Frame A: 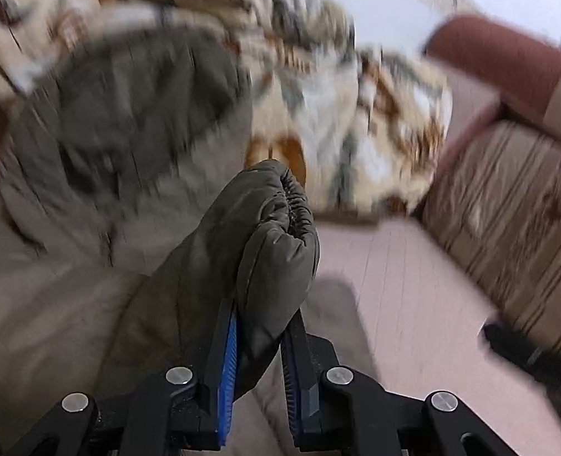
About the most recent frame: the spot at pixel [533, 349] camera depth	0.141 m
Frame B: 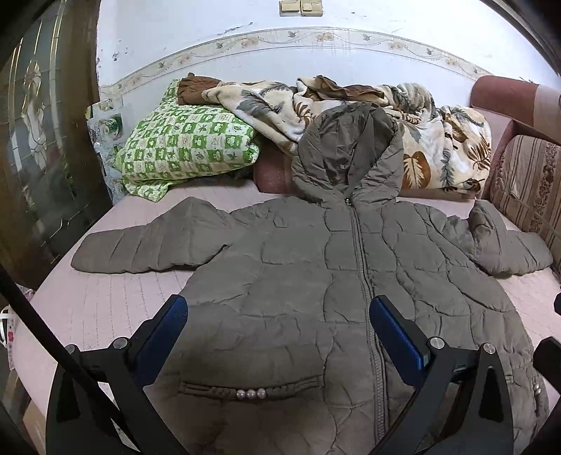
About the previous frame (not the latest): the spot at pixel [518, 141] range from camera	0.565 m
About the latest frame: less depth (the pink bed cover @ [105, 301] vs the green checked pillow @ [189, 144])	the pink bed cover
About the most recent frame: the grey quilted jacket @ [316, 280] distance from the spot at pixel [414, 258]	0.175 m
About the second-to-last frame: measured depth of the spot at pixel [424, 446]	0.060 m
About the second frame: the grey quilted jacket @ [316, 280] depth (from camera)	0.281 m
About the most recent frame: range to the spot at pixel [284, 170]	0.600 m
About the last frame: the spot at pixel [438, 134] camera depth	0.485 m
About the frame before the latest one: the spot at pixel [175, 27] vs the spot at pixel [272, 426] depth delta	0.079 m
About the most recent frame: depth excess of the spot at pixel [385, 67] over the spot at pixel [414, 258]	0.293 m
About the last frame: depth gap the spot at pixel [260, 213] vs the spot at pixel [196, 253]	0.121 m
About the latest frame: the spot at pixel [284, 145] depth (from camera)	0.525 m
